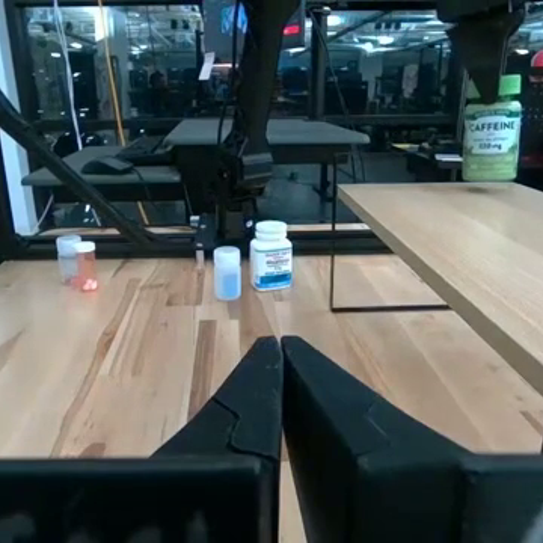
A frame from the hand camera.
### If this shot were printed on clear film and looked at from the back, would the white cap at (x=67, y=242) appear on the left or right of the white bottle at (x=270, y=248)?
right

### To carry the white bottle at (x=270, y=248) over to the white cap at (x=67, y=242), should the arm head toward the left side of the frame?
yes

